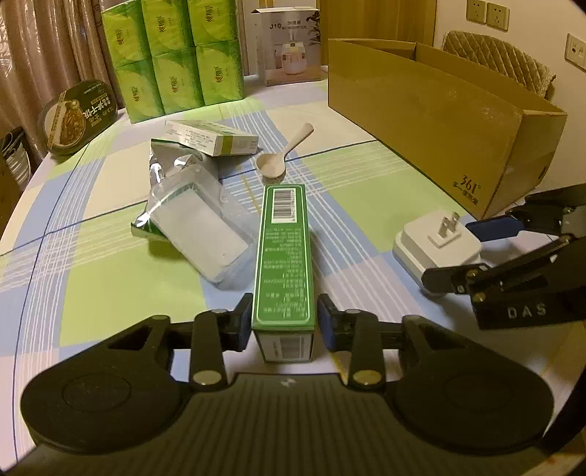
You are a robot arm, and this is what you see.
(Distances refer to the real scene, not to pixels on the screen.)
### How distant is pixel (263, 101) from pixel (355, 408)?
Roughly 518 millimeters.

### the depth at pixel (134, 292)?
Roughly 201 millimeters.

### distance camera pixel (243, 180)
Roughly 302 millimeters.

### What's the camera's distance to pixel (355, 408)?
Roughly 50 millimeters.

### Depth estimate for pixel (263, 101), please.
Roughly 476 millimeters.

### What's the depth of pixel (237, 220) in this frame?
Roughly 232 millimeters.

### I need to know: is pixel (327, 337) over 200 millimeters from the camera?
No.

